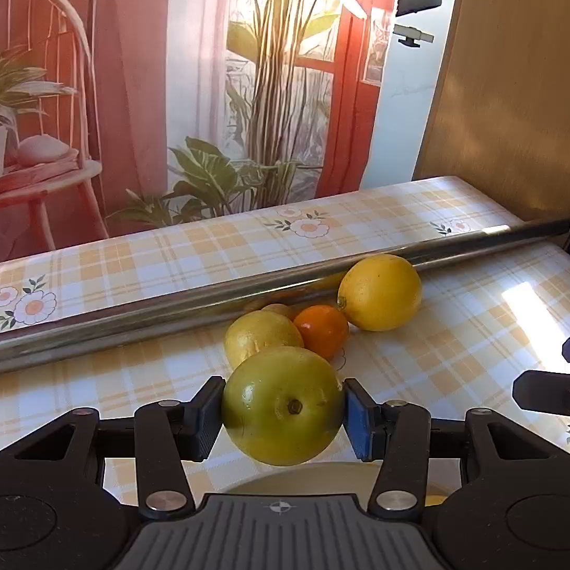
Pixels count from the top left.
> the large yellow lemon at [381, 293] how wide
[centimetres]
Roughly 6.1 centimetres
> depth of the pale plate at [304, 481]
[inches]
Roughly 6.8 inches
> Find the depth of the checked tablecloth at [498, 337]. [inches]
Roughly 11.5 inches
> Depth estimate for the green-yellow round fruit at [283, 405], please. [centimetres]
Roughly 12.4 centimetres
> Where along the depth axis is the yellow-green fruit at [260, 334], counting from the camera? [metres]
Roughly 0.220 metres
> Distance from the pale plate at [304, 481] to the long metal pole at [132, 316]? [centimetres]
Roughly 14.8 centimetres
